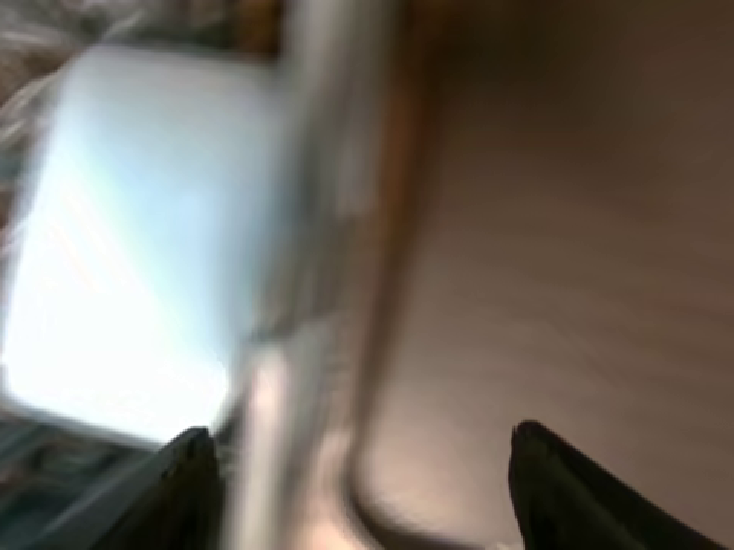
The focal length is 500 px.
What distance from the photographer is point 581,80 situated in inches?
7.99

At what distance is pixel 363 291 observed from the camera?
22.2 cm

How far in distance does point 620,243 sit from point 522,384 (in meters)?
0.07

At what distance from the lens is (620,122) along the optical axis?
0.20 metres

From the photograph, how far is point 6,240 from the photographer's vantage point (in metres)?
0.23

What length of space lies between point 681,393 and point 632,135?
0.374ft

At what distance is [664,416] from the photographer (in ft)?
0.73

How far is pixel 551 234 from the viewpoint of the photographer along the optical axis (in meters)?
0.21

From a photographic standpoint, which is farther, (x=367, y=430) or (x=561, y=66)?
(x=367, y=430)

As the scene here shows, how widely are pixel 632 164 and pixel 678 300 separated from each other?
61mm

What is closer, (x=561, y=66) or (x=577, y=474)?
(x=577, y=474)

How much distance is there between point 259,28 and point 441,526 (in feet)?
0.78

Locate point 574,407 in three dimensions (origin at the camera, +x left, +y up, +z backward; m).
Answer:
(-0.093, -0.059, -0.224)

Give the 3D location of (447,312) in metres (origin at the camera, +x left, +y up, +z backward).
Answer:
(-0.035, -0.017, -0.221)

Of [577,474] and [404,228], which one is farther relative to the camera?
[404,228]

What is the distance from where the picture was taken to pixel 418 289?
220mm

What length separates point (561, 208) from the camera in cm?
21.1

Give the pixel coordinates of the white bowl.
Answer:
(136, 243)
